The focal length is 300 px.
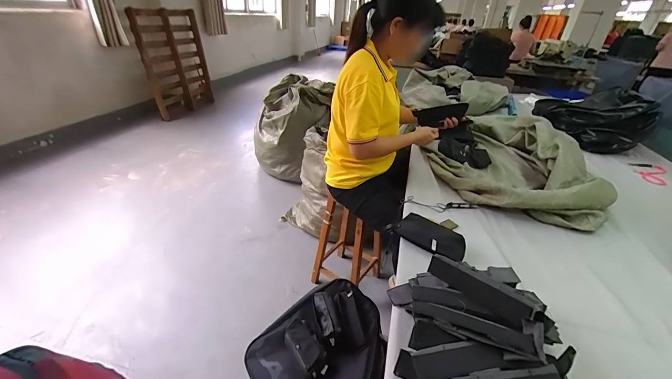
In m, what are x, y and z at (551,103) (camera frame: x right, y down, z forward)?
(1.258, -0.502, 1.739)

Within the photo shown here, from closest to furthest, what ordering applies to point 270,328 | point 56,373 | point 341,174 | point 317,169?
1. point 56,373
2. point 270,328
3. point 341,174
4. point 317,169

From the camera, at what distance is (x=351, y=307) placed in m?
0.998

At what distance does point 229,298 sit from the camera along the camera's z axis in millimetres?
1528

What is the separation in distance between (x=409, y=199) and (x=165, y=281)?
4.628 feet

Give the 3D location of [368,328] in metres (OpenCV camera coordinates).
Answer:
(0.105, 0.445, 0.957)

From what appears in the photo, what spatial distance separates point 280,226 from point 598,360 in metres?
1.665

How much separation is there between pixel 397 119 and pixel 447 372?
90.1 cm

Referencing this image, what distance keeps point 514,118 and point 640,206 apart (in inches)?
23.76

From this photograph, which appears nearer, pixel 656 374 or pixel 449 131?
pixel 656 374

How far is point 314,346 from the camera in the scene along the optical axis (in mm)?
883

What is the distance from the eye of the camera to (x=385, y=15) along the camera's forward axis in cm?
102.6

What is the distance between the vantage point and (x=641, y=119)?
4.607 feet

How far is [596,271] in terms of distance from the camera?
0.764 m

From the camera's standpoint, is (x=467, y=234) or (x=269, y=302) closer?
(x=467, y=234)

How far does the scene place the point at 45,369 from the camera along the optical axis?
0.619 ft

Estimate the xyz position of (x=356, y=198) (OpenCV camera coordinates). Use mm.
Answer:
(78, 36, 1153)

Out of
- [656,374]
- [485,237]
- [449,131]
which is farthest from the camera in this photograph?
[449,131]

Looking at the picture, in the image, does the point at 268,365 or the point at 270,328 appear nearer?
the point at 268,365

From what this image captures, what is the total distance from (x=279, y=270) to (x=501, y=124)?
1.368 m

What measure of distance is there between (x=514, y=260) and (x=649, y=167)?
1150 millimetres

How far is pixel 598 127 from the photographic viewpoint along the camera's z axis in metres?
1.475

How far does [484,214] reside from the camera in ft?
3.058
